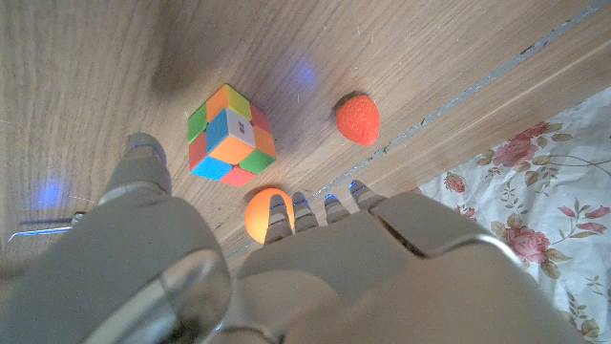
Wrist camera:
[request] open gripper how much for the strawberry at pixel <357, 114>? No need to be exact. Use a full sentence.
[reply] To fit around the strawberry at pixel <357, 114>, the fingers should spread 40 millimetres.
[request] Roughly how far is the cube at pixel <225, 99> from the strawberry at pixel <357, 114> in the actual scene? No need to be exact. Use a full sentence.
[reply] The straight-line distance between the cube at pixel <225, 99> and the strawberry at pixel <357, 114> is 114 millimetres.
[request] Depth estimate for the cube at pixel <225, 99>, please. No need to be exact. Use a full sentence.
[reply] In camera coordinates, the cube at pixel <225, 99> has a depth of 157 millimetres.
